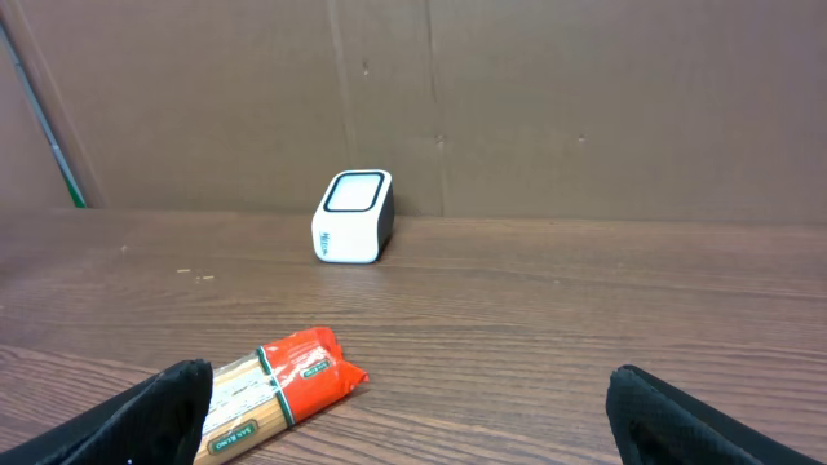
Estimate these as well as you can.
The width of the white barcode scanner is 0.106 meters.
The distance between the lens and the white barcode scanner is 0.526 meters.
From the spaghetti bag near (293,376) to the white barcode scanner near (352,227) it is 0.237 meters.
